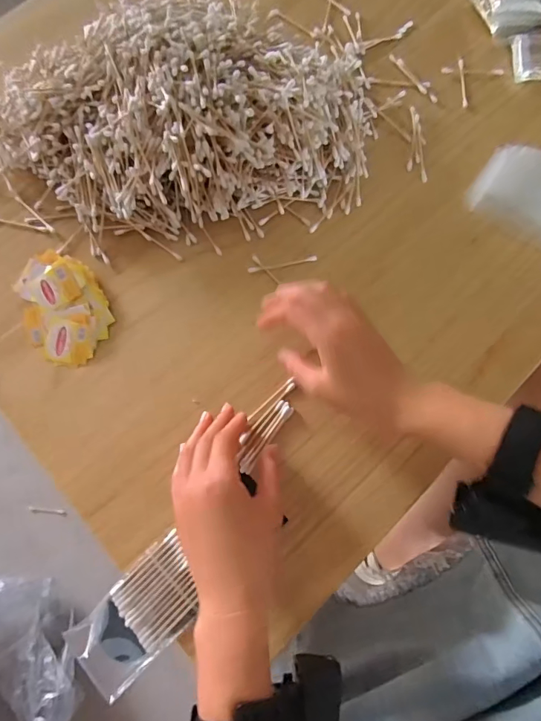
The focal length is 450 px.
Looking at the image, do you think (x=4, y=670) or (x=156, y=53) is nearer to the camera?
(x=156, y=53)

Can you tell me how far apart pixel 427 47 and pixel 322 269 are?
13.26 inches

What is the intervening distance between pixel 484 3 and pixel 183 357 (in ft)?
1.864

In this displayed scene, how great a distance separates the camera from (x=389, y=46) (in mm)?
557

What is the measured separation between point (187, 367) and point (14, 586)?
678mm

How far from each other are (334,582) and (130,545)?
17.5cm

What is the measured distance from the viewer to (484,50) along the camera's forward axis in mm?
551

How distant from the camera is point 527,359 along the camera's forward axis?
1.374 ft

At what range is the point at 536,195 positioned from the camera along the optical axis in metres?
0.474

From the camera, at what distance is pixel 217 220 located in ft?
1.559

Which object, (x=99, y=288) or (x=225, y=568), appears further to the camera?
(x=99, y=288)

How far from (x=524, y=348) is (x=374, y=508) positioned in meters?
0.207

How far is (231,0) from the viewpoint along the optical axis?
537mm

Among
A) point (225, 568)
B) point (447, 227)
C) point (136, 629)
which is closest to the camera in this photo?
point (225, 568)

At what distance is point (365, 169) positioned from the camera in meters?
0.488

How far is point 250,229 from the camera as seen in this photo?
1.567ft

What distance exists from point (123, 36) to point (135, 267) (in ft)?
0.738

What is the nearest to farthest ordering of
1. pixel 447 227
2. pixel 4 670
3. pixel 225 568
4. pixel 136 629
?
pixel 225 568 < pixel 136 629 < pixel 447 227 < pixel 4 670

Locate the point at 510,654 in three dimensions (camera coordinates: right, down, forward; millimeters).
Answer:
(186, 227, 349)

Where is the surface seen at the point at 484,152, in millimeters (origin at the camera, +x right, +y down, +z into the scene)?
(238, -230, 502)

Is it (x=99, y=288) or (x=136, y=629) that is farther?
(x=99, y=288)

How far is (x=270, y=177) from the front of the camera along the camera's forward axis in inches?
18.68

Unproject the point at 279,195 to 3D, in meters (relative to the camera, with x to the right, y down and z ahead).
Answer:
(0.010, -0.175, 0.480)
